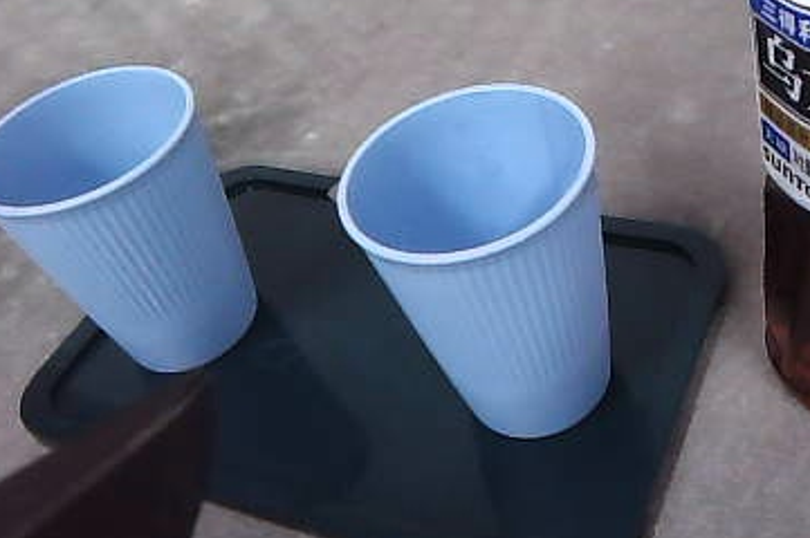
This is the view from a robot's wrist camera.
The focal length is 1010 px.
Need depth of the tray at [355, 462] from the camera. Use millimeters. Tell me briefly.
Somewhere near 365 mm.
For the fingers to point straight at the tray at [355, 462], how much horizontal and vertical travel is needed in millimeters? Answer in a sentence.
Adjust 62 mm to the left and 163 mm down.
